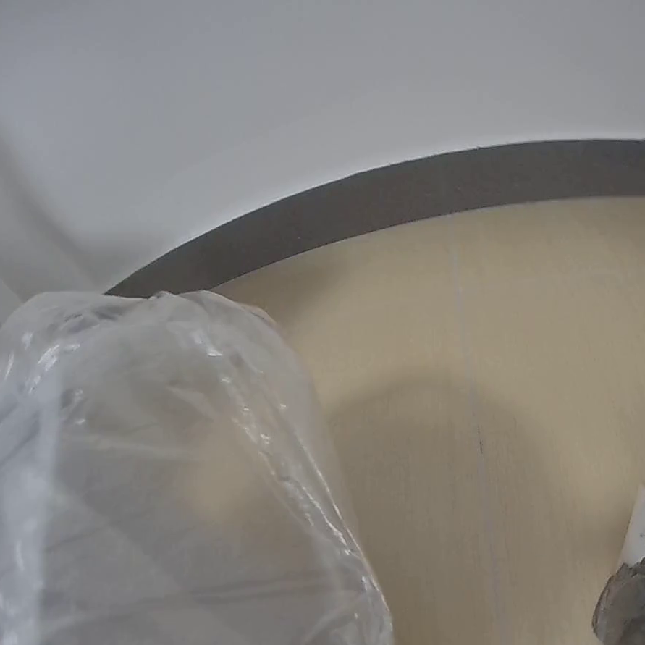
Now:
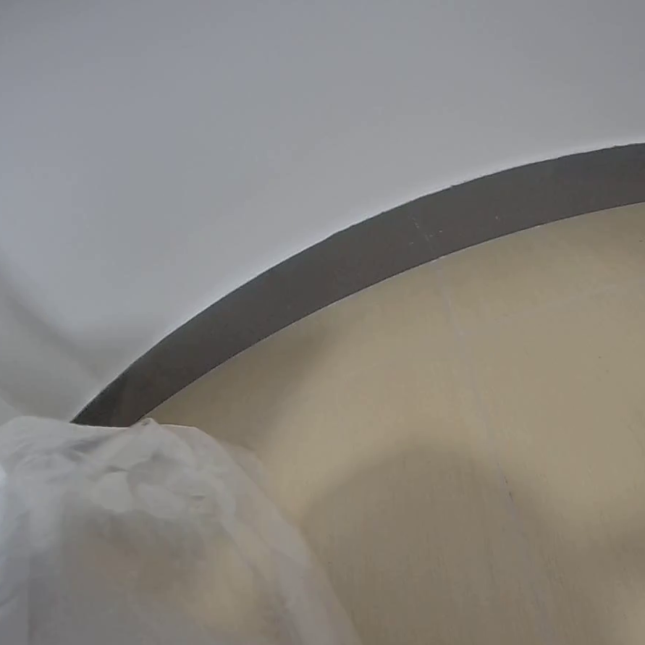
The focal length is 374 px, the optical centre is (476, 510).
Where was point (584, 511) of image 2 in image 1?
[544, 469]
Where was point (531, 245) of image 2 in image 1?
[544, 218]
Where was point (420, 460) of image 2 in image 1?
[403, 401]
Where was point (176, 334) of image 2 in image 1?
[183, 248]
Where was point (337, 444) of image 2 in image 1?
[328, 375]
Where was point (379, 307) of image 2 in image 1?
[387, 252]
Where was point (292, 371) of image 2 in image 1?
[294, 300]
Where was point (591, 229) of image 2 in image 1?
[605, 213]
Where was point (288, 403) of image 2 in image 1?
[285, 331]
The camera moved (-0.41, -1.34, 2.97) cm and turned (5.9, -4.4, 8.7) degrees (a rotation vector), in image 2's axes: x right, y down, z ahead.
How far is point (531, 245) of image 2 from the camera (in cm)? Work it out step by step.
Same point in image 1: (544, 218)
Lens distortion: too large to triangulate
Depth by eye ≈ 44.7 cm
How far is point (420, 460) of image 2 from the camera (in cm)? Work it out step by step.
Same point in image 1: (403, 401)
Lens distortion: small
Corrected for the turn = (403, 401) rotated by (-5.9, 4.4, -8.7) degrees = (421, 452)
Disparity in y = 452 - 460 = -8 px, too small to triangulate
Depth by eye ≈ 33.1 cm
